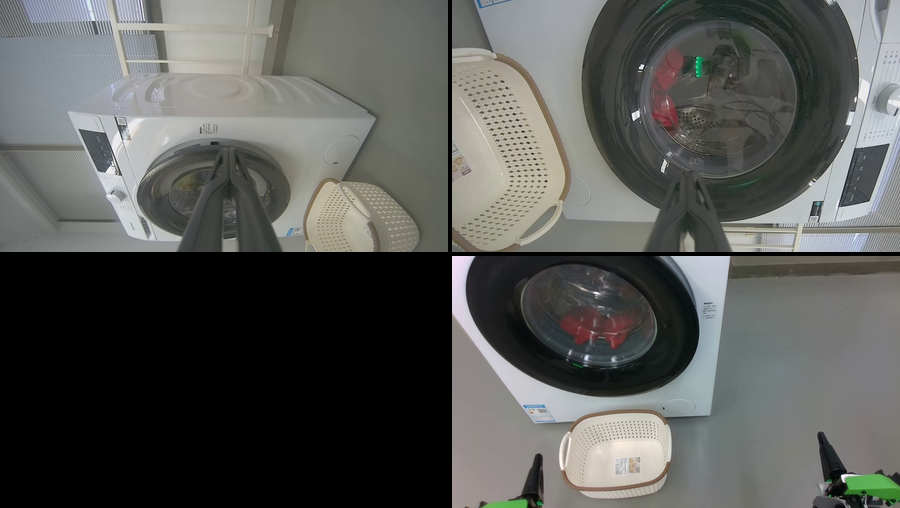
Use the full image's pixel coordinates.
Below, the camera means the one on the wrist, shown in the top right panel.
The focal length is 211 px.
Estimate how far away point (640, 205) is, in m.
0.50
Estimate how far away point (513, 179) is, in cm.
42.3
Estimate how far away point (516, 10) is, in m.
0.35
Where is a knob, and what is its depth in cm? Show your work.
Location: (896, 99)
Edges: (889, 114), (897, 85)
Apparent size = √((897 - 889)² + (114 - 85)²) = 30 px
True size ≈ 5.0 cm
Depth = focal length × true size / apparent size = 211 × 5.0 / 30 = 35.2 cm
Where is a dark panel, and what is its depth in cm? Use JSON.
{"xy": [862, 175], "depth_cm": 40.6}
